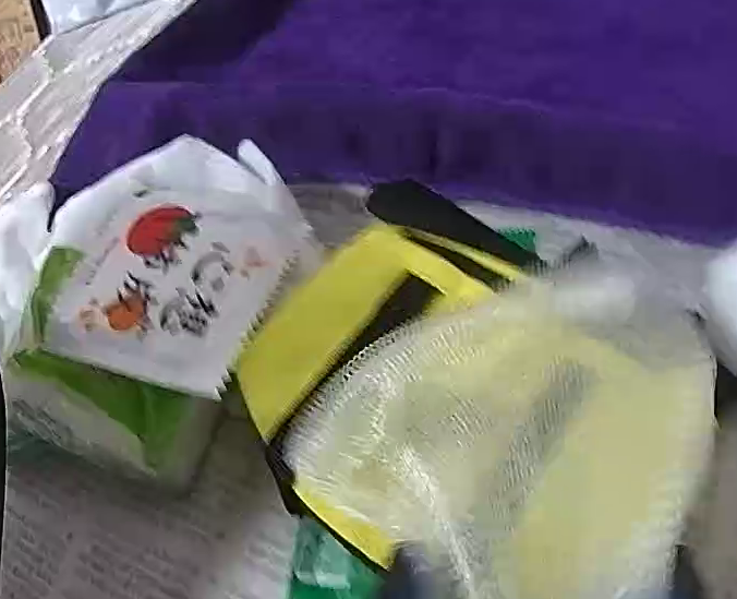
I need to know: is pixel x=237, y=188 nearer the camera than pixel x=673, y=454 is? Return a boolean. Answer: False
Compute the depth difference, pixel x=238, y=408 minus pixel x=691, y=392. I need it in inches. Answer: My estimate is 2.5 inches.
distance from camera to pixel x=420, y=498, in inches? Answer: Its depth is about 4.8 inches.
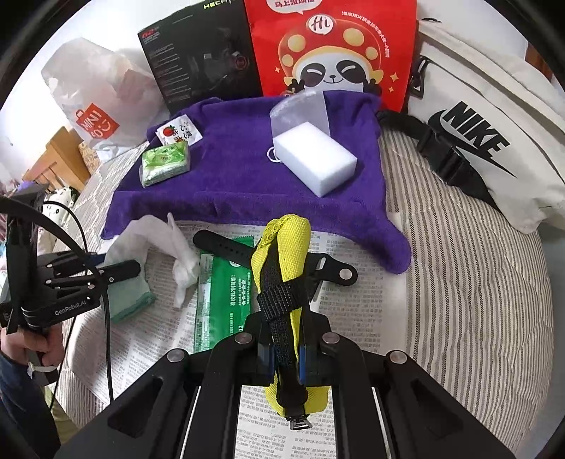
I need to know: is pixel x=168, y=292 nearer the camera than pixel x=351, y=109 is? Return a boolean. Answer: True
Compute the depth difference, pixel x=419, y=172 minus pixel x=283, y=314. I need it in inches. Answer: My estimate is 5.3 inches.
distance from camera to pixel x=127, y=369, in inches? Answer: Its depth is about 5.8 inches.
